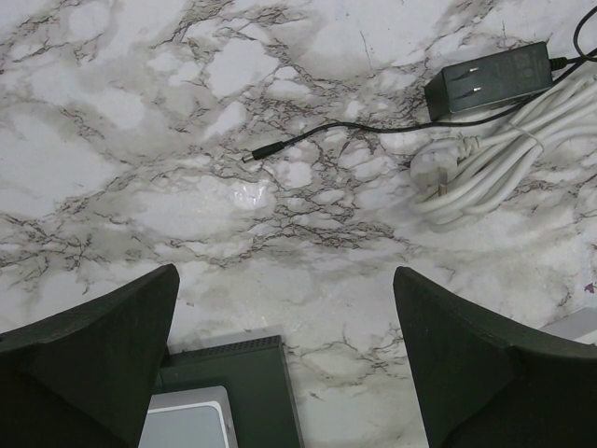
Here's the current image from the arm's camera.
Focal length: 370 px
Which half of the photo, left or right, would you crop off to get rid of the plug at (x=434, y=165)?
Right
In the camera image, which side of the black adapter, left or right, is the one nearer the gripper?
Left
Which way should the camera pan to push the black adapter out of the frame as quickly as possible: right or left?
Left
